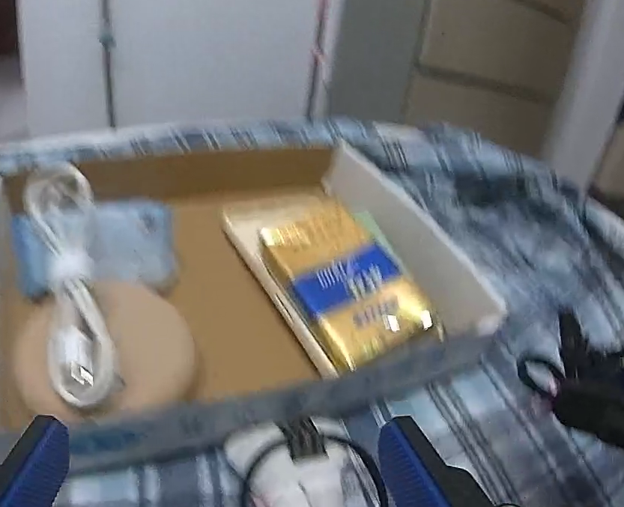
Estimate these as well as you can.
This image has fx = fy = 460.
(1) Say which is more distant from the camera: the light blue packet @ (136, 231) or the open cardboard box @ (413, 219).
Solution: the open cardboard box
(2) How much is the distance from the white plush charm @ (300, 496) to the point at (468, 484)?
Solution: approximately 7.6 cm
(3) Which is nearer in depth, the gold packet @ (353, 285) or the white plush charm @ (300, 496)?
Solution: the white plush charm
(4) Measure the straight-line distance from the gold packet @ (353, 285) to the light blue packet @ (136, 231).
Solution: approximately 10.9 cm
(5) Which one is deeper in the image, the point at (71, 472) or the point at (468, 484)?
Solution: the point at (71, 472)
